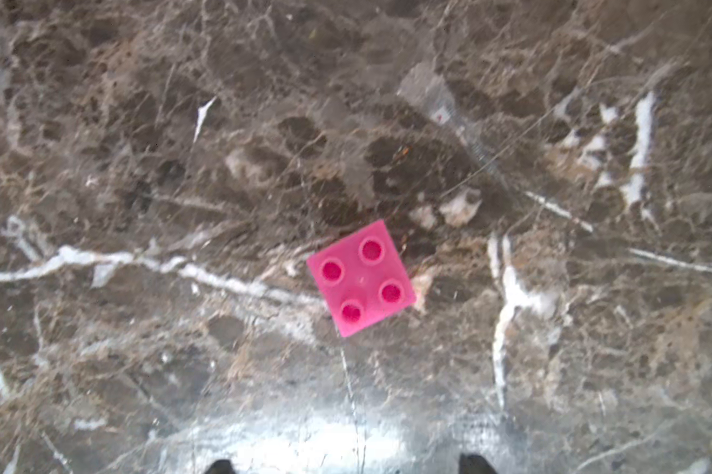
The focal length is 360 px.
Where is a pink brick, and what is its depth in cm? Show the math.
Pixel: (361, 279)
Edge pixels: (342, 238), (382, 320)
Apparent size = sqrt((382 - 342)^2 + (320 - 238)^2) = 91 px
True size: about 3.2 cm
Depth = focal length * true size / apparent size = 360 * 3.2 / 91 = 12.7 cm
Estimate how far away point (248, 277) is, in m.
0.157
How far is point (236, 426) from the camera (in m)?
0.168
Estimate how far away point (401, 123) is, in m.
0.145
